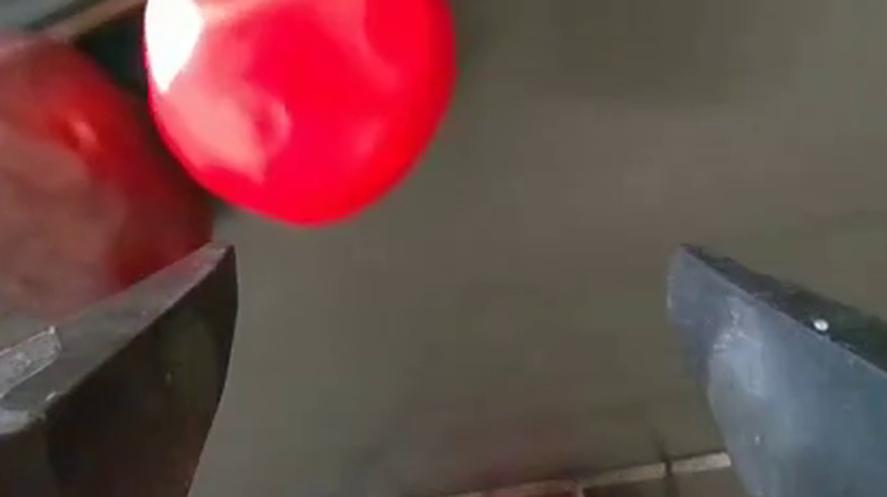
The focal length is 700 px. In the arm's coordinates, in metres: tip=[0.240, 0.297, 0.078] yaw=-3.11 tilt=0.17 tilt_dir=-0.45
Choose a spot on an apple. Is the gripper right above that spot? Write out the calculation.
Apple: at (24, 198)
Spot straight below the gripper: (477, 143)
Gap right in the picture: about -0.091 m
Gap up in the picture: about 0.001 m
Picture right, in the arm's axes = (cos(yaw), sin(yaw)) = (cos(-3.11), sin(-3.11)) = (-1.000, -0.032)
Picture up, in the arm's axes = (-sin(yaw), cos(yaw)) = (0.032, -1.000)
Move = gap right * picture right + gap up * picture up = -0.091 * (-1.000, -0.032) + 0.001 * (0.032, -1.000) = (0.091, 0.002) m
New position = tip + move = (0.240, 0.297) + (0.091, 0.002) = (0.331, 0.299) m
Length of the move = sqrt(0.091^2 + 0.002^2) = 0.091 m
Lined up (within 0.02 m)? 0.091 >= 0.02, so no
